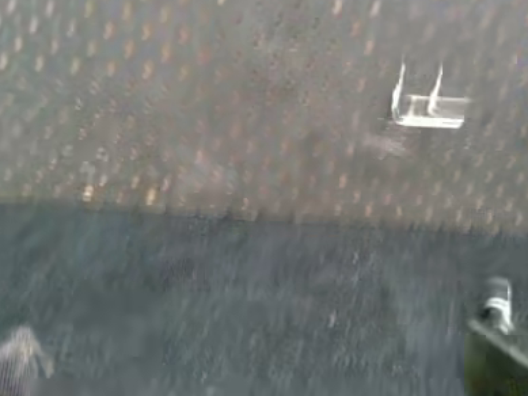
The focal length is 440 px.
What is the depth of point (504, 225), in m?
0.37
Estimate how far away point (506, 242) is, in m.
0.36
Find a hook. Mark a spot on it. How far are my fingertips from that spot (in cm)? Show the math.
Where the fingertips would meet: at (239, 352), depth ~ 9.6 cm
Hook: at (426, 106), depth ~ 32.4 cm
Ahead = object depth - fingertip depth = 32.4 - 9.6 = 22.8 cm
Right of the fingertips ~ 13.9 cm
Down from the fingertips ~ -9.7 cm
Distance = sqrt(ahead**2 + right**2 + down**2) = sqrt(22.8**2 + 13.9**2 + (-9.7)**2) = 28.4 cm
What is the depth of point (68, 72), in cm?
31.7
